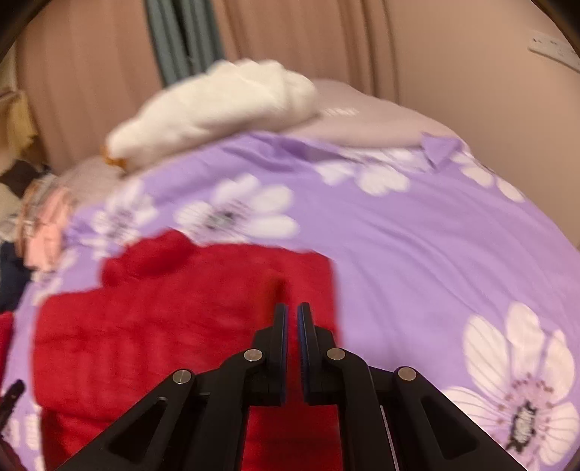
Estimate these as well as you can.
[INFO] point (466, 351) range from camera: 13.9cm.
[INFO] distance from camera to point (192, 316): 15.8cm.
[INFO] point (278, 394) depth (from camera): 6.0cm.
